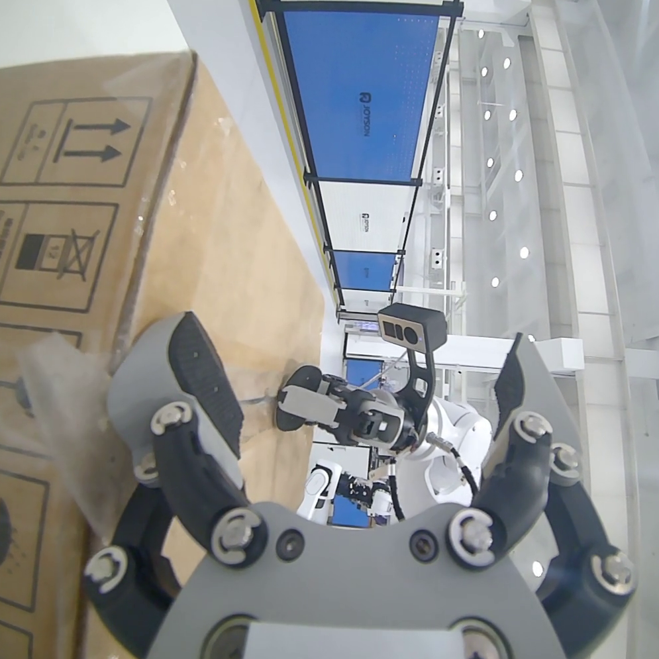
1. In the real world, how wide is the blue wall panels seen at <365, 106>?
approx. 893 mm
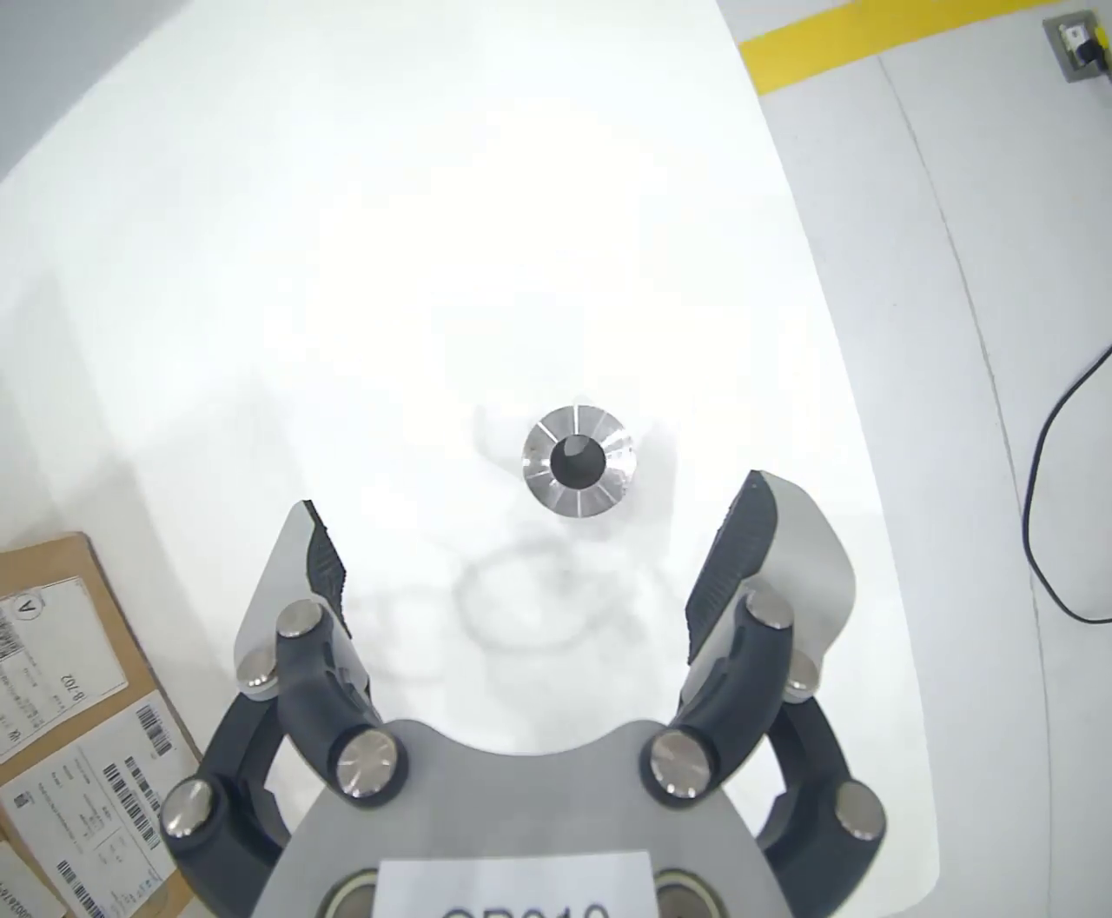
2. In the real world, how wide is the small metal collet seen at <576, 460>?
approx. 38 mm
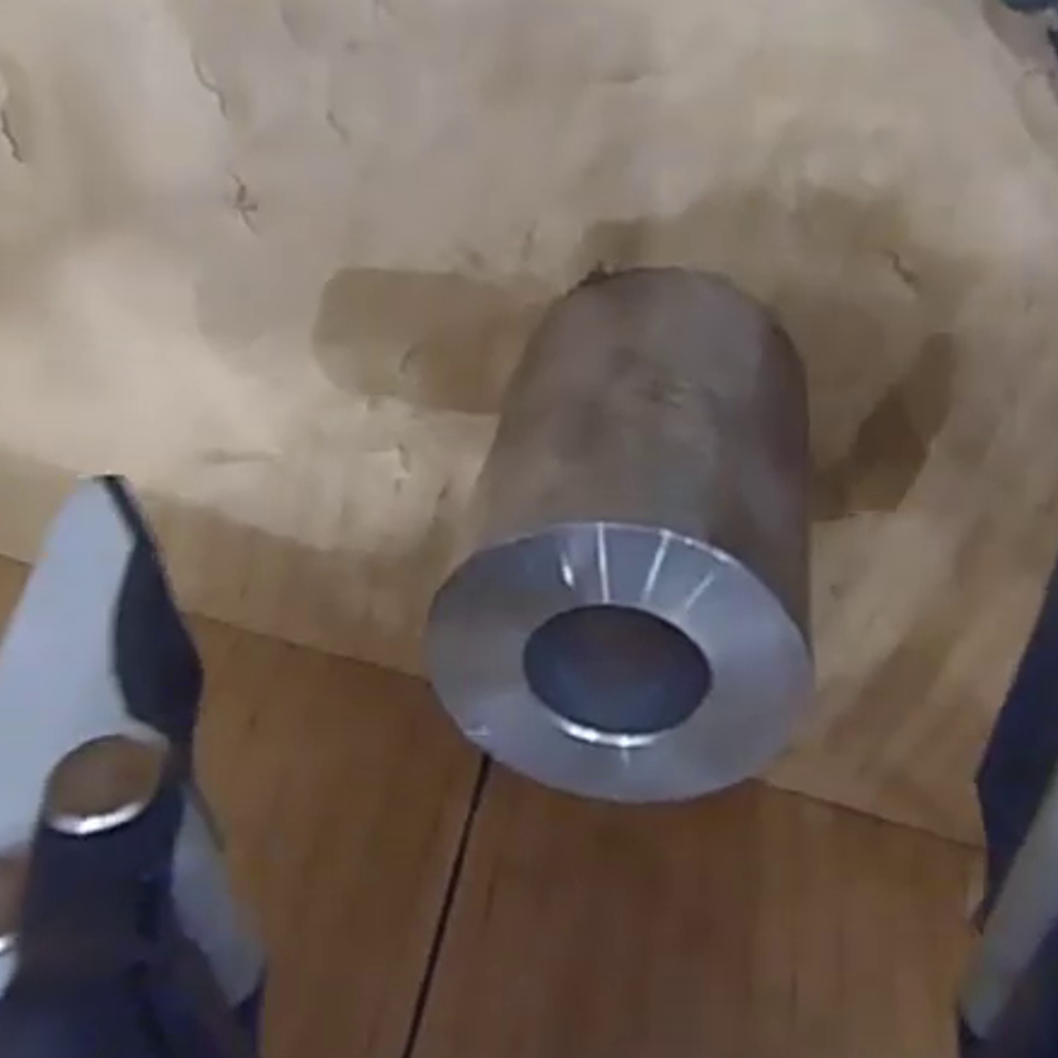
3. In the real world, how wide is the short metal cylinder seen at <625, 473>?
approx. 36 mm
